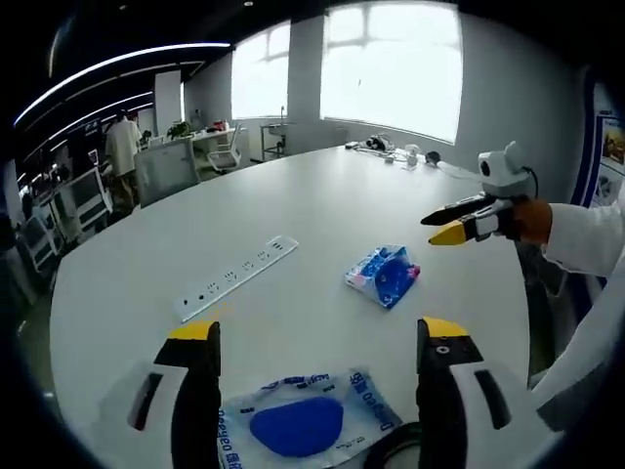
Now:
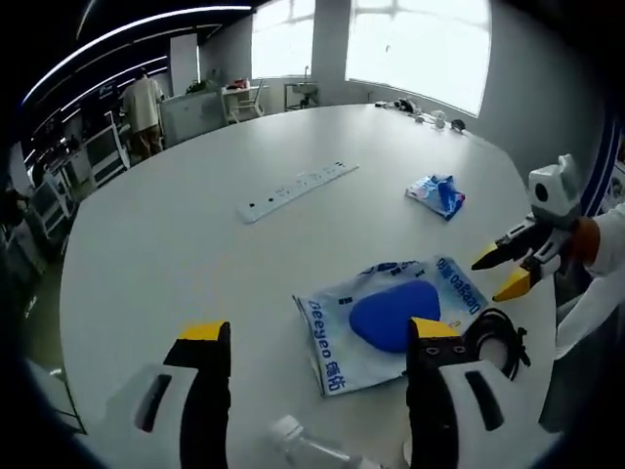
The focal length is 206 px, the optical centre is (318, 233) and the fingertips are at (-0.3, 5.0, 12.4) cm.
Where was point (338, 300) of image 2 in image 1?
[240, 410]
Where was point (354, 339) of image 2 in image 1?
[255, 442]
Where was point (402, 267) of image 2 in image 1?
[309, 382]
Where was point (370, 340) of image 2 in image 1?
[269, 445]
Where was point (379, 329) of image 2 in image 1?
[278, 438]
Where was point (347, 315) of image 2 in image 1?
[248, 422]
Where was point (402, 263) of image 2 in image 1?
[311, 377]
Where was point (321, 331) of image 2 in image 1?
[224, 432]
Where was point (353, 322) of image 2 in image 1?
[253, 429]
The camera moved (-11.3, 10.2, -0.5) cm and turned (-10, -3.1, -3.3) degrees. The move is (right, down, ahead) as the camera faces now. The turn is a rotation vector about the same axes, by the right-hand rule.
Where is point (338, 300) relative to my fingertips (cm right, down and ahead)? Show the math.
Same point in image 1: (240, 410)
Lens distortion: too large to triangulate
Estimated depth ≈ 20.3 cm
Right of the camera ≈ 2.0 cm
Down from the camera ≈ 6.9 cm
Offset = (right, down, depth) - fingertips = (2.0, 6.9, 20.3) - (-0.3, 5.0, 12.4) = (2.3, 1.9, 7.9) cm
Between the fingers? no
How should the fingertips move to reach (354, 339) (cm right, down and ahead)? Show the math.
Same point in image 1: (255, 442)
Lens distortion: too large to triangulate
Estimated depth ≈ 17.8 cm
Right of the camera ≈ 3.5 cm
Down from the camera ≈ 10.3 cm
Offset = (right, down, depth) - fingertips = (3.5, 10.3, 17.8) - (-0.3, 5.0, 12.4) = (3.8, 5.3, 5.4) cm
Between the fingers? no
